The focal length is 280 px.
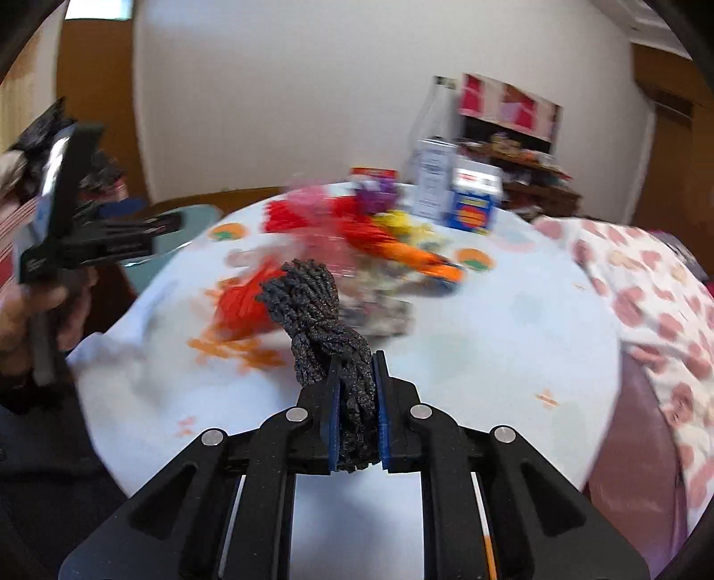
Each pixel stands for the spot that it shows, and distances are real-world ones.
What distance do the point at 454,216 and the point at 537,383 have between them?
0.30 metres

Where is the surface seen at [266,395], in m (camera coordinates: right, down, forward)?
(-0.063, 0.075, 0.182)

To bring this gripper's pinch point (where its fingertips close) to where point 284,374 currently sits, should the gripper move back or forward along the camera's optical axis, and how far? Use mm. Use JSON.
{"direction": "forward", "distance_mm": 69}

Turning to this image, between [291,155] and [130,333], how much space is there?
2.11 metres

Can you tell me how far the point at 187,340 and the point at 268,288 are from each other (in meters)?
0.12

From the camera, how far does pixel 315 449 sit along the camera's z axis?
0.222 ft

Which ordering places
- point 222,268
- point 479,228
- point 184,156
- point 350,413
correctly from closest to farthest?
point 350,413
point 222,268
point 479,228
point 184,156

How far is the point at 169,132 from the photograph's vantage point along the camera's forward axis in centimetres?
165.2

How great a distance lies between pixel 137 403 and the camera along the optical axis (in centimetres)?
16.0

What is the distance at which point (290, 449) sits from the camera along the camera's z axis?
0.07 metres

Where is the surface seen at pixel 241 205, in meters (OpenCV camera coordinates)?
(-0.877, -0.683, 1.966)

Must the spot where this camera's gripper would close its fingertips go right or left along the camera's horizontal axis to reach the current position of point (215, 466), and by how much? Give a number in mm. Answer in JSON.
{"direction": "left", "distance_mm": 37}

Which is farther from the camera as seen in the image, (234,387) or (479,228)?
(479,228)

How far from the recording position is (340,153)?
6.509 feet

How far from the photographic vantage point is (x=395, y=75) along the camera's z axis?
5.159 ft

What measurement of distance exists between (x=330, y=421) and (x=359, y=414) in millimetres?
23

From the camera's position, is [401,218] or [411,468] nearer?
[411,468]

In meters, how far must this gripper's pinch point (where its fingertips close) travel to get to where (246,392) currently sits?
0.10

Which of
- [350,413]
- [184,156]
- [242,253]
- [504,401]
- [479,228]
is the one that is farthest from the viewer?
[184,156]

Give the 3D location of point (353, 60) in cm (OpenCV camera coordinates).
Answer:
(0.0, -170.5, 149.1)

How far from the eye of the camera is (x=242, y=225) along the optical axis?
1.294 feet

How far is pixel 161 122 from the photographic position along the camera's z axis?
1574mm

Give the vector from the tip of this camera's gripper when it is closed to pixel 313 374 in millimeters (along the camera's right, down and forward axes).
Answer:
(-21, 4, 1)

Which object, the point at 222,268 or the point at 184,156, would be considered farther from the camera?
the point at 184,156

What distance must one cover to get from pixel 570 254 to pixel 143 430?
3.361ft

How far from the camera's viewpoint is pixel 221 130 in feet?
5.74
